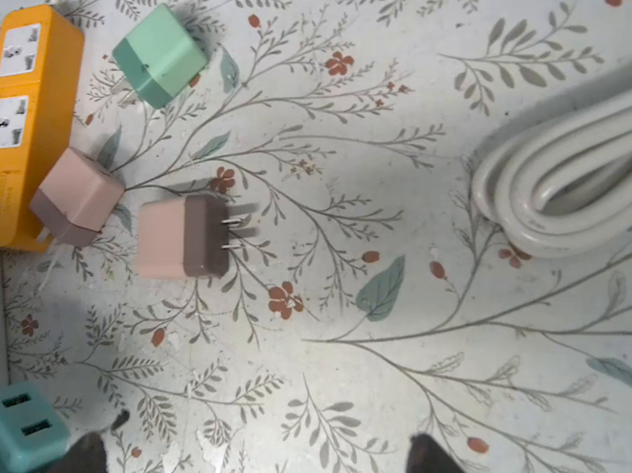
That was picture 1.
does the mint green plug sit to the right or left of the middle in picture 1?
left
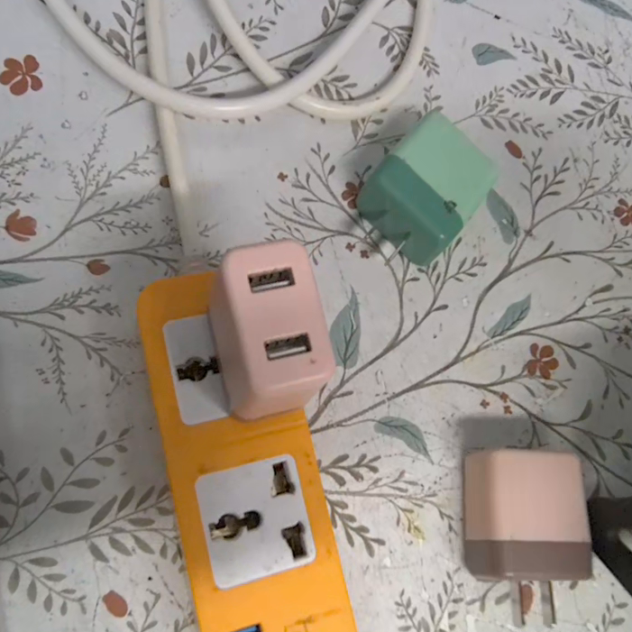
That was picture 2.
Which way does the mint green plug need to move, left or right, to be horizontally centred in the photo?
left
